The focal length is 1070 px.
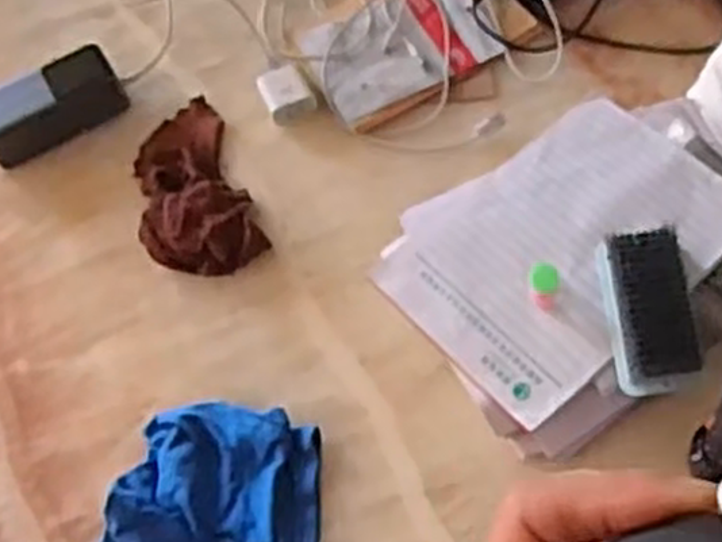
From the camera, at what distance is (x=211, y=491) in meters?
0.809

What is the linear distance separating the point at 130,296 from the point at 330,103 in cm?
24.2

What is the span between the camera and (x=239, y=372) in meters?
0.868

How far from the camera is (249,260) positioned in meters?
0.903

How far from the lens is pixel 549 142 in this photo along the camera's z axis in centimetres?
87.2

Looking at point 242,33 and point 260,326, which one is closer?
point 260,326

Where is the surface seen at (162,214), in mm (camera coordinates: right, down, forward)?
(-164, -48, 909)

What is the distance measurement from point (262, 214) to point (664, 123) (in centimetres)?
34.8

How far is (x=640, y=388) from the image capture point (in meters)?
0.748

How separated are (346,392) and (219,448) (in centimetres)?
10.4

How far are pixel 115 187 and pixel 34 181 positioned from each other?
7.8 cm

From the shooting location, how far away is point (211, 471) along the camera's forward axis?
0.813m

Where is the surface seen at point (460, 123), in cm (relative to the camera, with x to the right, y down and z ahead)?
(8.9, -13.1, 94.2)

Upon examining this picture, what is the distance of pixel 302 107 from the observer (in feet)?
3.166

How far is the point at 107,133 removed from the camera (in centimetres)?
100.4

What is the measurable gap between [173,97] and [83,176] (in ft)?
0.358

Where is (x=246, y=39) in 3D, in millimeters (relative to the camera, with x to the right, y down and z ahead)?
(-107, -220, 1021)

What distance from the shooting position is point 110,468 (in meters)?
0.842

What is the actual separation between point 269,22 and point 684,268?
1.543 ft

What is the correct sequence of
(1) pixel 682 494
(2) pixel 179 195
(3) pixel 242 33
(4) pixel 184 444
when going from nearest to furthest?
(1) pixel 682 494, (4) pixel 184 444, (2) pixel 179 195, (3) pixel 242 33

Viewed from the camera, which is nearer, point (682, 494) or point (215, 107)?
point (682, 494)

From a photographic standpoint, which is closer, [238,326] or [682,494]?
[682,494]

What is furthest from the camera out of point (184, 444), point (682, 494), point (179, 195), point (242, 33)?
point (242, 33)
